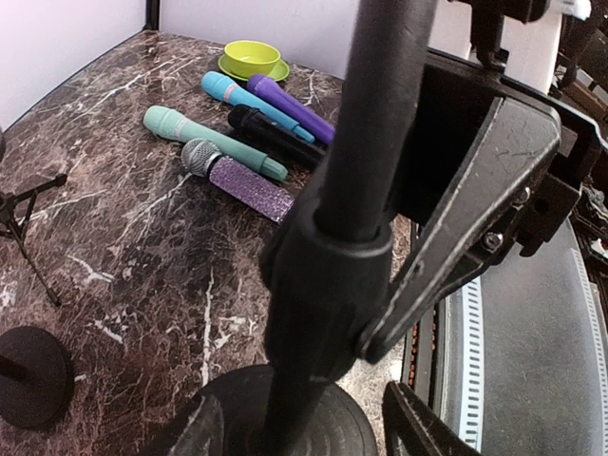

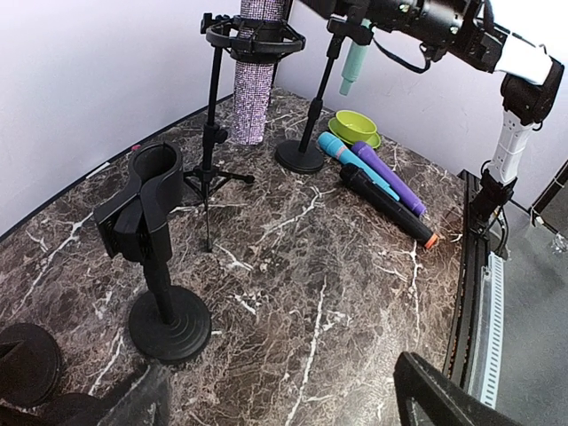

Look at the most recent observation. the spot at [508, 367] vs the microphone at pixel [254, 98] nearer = The microphone at pixel [254, 98]
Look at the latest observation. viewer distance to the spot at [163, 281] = 0.270 m
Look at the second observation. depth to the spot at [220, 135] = 0.425 m
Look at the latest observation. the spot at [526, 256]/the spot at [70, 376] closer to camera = The spot at [70, 376]
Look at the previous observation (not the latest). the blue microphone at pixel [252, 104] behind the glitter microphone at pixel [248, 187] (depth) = 0.116 m
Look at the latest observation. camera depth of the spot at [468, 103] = 0.727 m
